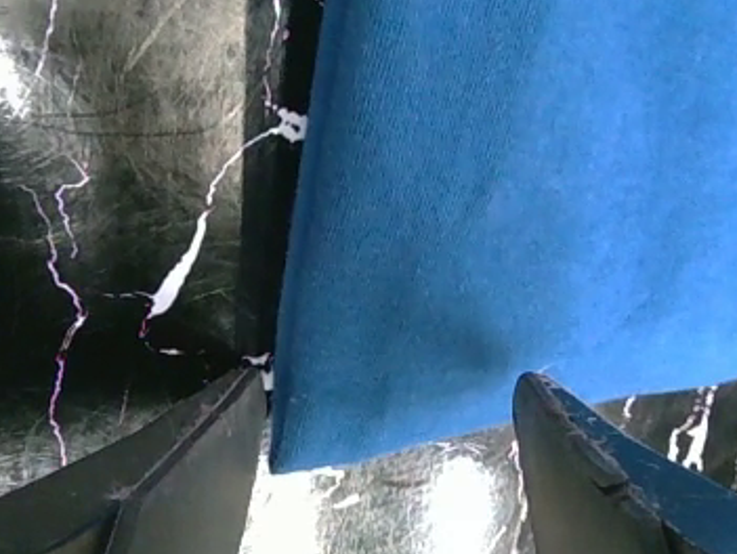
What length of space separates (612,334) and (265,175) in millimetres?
103

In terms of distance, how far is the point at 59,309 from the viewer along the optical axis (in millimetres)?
127

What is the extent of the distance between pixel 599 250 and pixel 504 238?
0.031 metres

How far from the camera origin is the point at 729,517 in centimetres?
8.3

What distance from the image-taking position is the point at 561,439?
4.49 inches

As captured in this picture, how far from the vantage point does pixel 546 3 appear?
0.145m

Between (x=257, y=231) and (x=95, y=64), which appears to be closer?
(x=95, y=64)

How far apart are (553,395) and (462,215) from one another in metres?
0.042

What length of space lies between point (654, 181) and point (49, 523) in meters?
0.154

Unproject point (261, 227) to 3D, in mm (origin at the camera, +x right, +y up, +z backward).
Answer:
(-18, 8, -141)

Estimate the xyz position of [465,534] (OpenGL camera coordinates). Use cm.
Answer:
(2.5, -6.6, -20.9)

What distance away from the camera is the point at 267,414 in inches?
6.30

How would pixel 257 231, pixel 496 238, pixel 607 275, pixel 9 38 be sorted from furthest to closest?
pixel 607 275
pixel 496 238
pixel 257 231
pixel 9 38

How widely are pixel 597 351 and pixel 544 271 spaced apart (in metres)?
0.036

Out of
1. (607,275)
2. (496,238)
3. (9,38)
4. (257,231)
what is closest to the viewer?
(9,38)

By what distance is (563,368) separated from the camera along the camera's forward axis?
0.630 feet

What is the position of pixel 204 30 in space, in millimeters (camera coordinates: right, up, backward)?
(-24, 37, -123)

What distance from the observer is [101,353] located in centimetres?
13.3

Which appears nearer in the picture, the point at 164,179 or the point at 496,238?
the point at 164,179

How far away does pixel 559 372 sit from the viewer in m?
0.192

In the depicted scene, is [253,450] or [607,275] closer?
[253,450]

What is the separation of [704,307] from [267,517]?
12.9 cm

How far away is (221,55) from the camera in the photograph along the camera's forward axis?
126 millimetres
